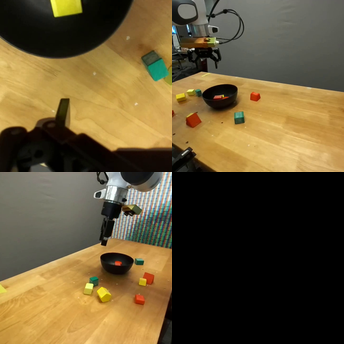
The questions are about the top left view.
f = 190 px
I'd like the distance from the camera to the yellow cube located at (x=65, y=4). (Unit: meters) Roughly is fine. 0.23 m
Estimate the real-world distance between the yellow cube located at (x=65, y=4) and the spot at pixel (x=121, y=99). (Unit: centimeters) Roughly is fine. 20 cm
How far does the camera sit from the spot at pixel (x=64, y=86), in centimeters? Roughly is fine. 33 cm
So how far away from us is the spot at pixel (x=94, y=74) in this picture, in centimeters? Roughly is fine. 32 cm
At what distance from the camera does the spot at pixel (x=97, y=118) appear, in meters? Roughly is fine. 0.38 m
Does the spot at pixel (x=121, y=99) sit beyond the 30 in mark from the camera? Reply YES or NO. NO
